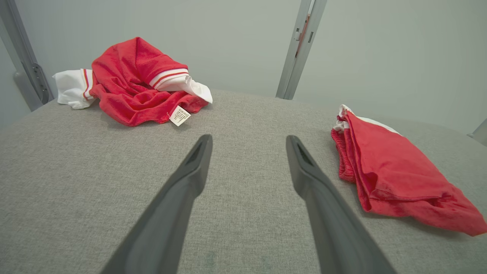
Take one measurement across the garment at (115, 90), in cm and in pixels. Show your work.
Real size ≈ 20.2 cm
Opposite edges: (69, 105), (187, 68)
Size in pixels = √((187 - 69)² + (105 - 68)²) = 124 px
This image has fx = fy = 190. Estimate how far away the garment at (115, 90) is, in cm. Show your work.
Depth = focal length · real size / size in pixels = 190 · 20.2 / 124 = 31.0 cm
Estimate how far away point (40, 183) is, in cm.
18.5
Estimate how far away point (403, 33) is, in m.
0.629
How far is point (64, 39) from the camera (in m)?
0.652
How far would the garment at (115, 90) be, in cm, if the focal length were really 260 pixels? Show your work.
Depth = focal length · real size / size in pixels = 260 · 20.2 / 124 = 42.4 cm
